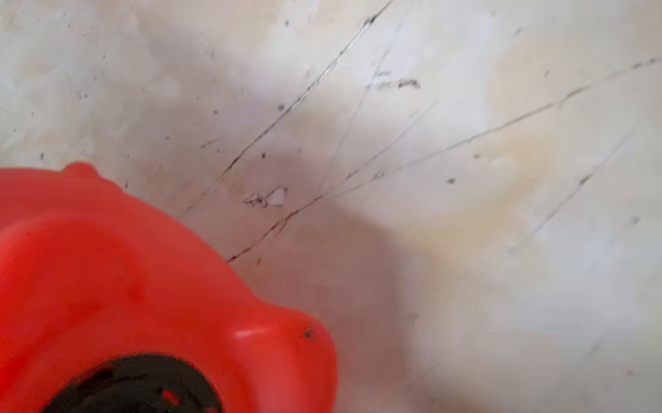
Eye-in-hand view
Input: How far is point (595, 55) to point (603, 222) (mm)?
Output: 38
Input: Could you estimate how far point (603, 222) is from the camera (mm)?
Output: 131
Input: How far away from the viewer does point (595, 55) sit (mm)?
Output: 144
